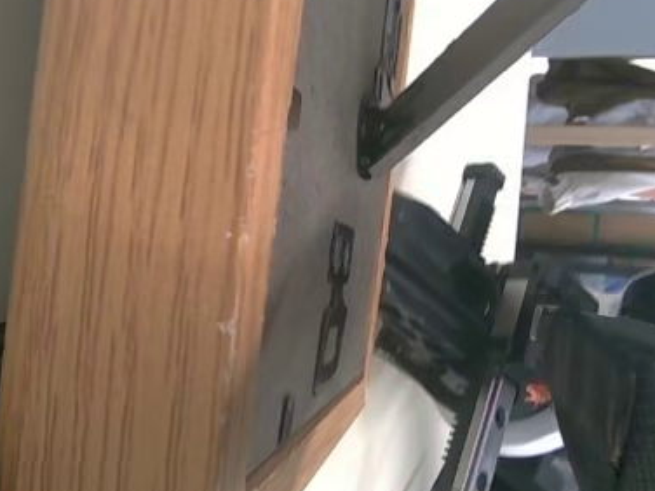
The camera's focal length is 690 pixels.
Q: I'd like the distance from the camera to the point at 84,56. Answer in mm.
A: 62
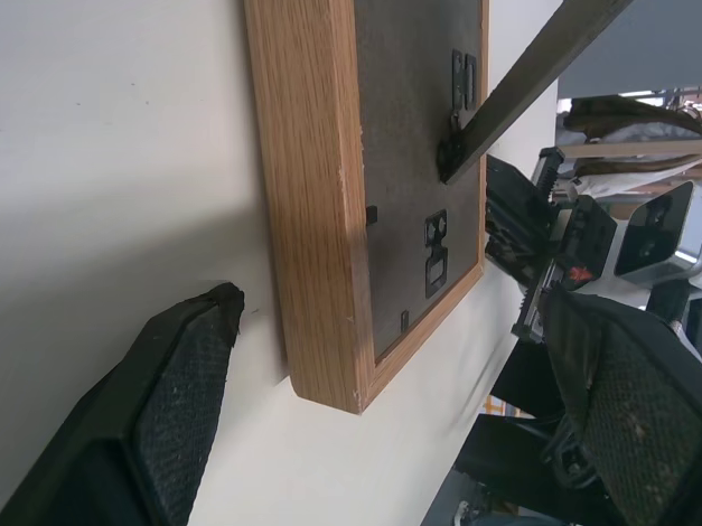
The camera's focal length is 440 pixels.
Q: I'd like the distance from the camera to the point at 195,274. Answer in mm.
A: 94
